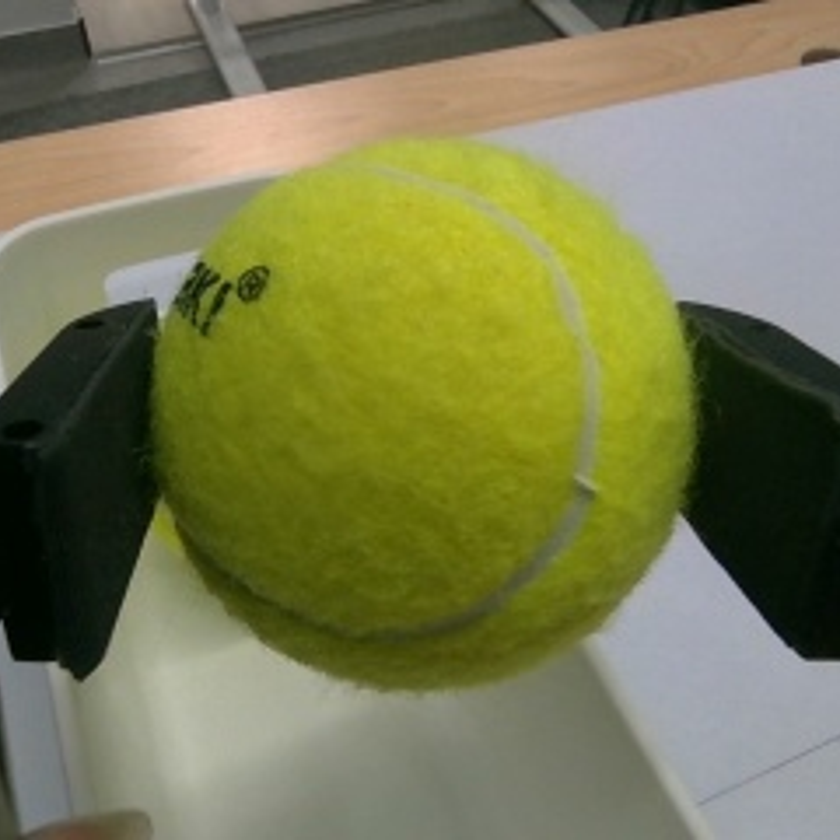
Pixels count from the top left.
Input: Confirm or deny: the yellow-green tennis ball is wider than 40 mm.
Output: yep
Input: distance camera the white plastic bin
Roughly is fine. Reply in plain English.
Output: Estimated at 206 mm.
